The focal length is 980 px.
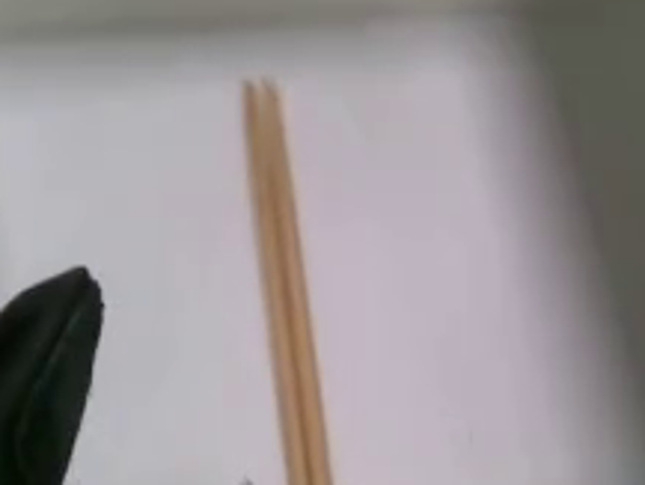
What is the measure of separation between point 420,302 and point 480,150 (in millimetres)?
60

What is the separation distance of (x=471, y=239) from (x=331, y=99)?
0.215 ft

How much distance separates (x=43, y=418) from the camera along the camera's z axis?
10.4 cm

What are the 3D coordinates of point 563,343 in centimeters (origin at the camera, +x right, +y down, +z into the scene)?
(7.9, 3.4, 31.3)

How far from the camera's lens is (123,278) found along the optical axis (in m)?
0.296

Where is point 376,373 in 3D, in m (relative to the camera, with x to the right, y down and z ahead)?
(0.017, 0.041, 0.298)

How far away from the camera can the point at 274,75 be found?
32.5 cm

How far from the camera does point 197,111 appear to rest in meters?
0.316

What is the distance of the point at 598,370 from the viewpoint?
312 millimetres

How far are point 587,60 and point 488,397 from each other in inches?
5.17

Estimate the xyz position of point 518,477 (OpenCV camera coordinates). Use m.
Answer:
(0.061, 0.074, 0.295)

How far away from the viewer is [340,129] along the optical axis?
0.324m

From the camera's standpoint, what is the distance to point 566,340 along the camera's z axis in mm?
314

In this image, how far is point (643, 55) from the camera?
0.353 m

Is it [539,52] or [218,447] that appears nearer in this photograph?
[218,447]

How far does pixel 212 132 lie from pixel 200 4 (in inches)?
1.53

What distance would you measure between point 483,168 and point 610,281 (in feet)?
0.191

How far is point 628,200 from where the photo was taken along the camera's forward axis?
0.335 metres

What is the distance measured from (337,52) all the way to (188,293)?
0.321 feet
